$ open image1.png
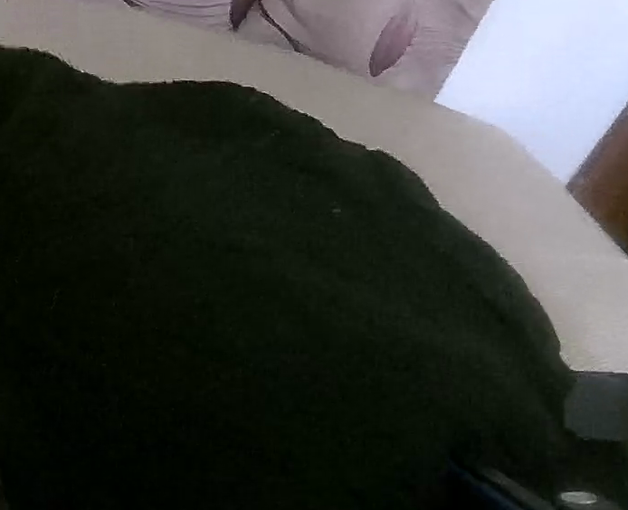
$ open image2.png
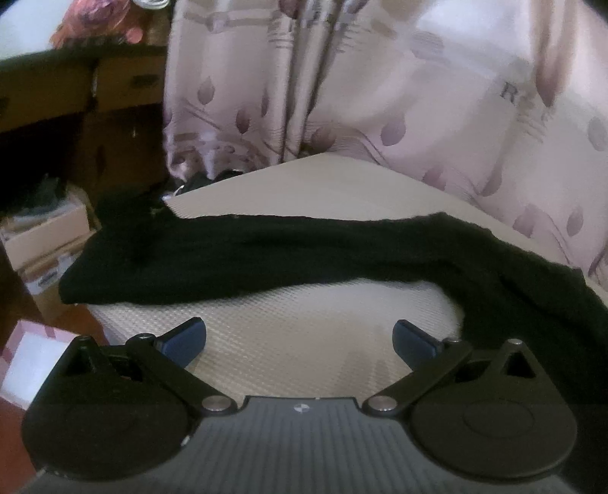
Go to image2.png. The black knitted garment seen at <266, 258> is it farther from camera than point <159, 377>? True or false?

True

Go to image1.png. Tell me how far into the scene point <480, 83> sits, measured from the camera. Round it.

Maybe 27 inches.

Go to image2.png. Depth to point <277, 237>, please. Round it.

Maybe 9 inches.

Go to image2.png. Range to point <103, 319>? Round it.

About 5 inches from the camera.

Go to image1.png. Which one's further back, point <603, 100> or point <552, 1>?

Point <603, 100> is more distant.

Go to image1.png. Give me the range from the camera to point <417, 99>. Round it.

Depth: 24 inches.

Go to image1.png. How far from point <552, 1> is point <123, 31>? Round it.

Roughly 19 inches in a straight line.

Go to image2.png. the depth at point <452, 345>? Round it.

The depth is 3 inches.

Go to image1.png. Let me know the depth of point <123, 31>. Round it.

15 inches or so.

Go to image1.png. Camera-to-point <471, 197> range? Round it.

19 inches from the camera.

